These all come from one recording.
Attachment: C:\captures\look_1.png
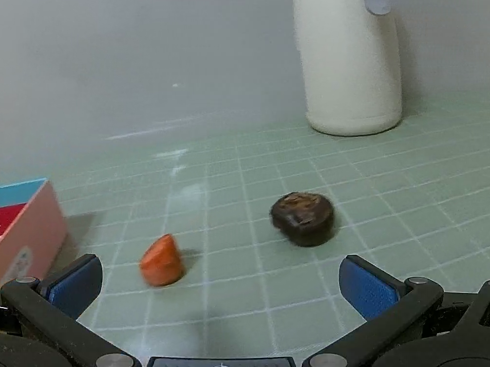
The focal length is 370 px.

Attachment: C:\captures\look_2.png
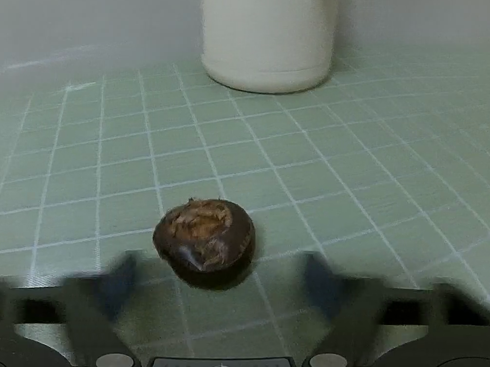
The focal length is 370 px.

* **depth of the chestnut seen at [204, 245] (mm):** 144
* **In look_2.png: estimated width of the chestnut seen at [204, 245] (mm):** 42
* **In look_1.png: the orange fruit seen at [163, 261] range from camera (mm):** 235
